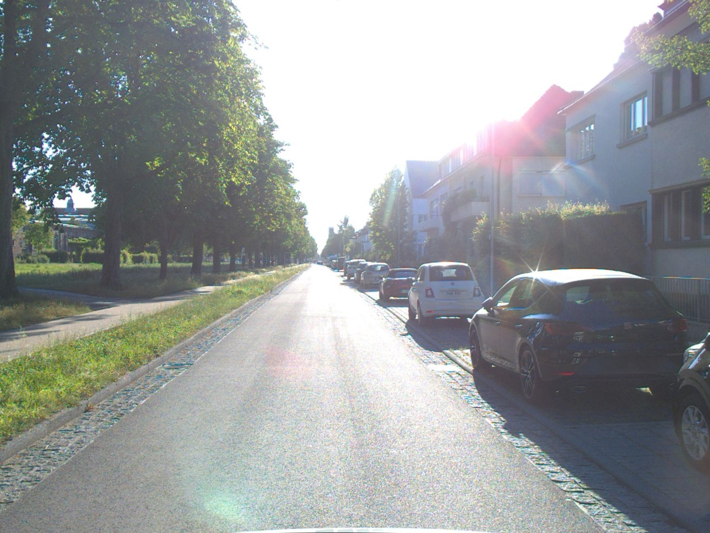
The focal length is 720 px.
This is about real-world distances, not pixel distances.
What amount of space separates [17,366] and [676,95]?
53.7ft

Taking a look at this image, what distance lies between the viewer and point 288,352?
1257 centimetres

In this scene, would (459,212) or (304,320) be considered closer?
(304,320)

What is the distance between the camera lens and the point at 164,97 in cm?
2462

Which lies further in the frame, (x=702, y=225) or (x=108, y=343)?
(x=702, y=225)

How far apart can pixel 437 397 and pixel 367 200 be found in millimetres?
65576

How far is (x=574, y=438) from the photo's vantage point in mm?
6557

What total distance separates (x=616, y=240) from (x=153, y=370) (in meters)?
13.1

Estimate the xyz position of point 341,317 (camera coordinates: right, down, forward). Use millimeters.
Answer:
(-379, 1329, 19716)

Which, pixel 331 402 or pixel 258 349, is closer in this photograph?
pixel 331 402

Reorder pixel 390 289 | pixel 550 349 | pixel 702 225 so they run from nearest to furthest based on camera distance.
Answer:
pixel 550 349, pixel 702 225, pixel 390 289

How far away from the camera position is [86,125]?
2290 cm

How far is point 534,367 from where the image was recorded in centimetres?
821

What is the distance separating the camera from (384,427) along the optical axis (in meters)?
6.93

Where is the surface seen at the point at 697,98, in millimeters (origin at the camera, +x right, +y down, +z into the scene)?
(8165, -3809, 17325)

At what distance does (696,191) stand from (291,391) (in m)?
12.9

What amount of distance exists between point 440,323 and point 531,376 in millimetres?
9678

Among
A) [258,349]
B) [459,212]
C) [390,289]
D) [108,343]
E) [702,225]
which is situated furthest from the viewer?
[459,212]

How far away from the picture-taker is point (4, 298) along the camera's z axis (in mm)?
18457

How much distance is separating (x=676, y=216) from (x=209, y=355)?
12.5 meters

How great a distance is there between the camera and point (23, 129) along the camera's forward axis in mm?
19586

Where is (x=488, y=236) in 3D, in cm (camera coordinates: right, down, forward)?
(542, -115, 2934)

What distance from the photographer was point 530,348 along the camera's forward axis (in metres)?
8.26
